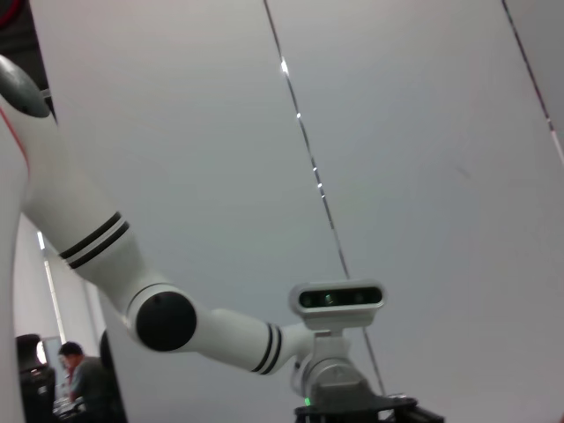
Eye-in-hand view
- Estimate the distance between the camera and point column 418, row 72. In cm, please.
- Point column 418, row 72 is at a depth of 87.1 cm.
- Please report the distance between the lens and point column 273, row 313. In cm, please.
- In this image, the depth of point column 273, row 313 is roughly 83.0 cm.
- What's the camera depth reading for point column 146, row 133? In cm, please.
- In camera coordinates, point column 146, row 133 has a depth of 86.4 cm.
- What's the z-distance of point column 240, row 139 from the camera? In cm, please.
- In camera coordinates, point column 240, row 139 has a depth of 86.4 cm.
- Taking depth into account, what's the distance between point column 159, row 30 and point column 273, row 313? In cm, please.
- The real-world distance between point column 159, row 30 and point column 273, row 313 is approximately 49.8 cm.
- Distance between point column 240, row 139 and point column 146, row 133 please
In cm, please.
- Point column 146, row 133 lies at a distance from point column 240, row 139 of about 15.1 cm.
- How far is point column 159, row 30 from me, looking through this camera? In cm, please.
- Point column 159, row 30 has a depth from the camera of 88.6 cm.
- what's the real distance point column 401, row 210 to point column 481, row 185
In cm, please.
- Point column 401, row 210 and point column 481, row 185 are 13.0 cm apart.
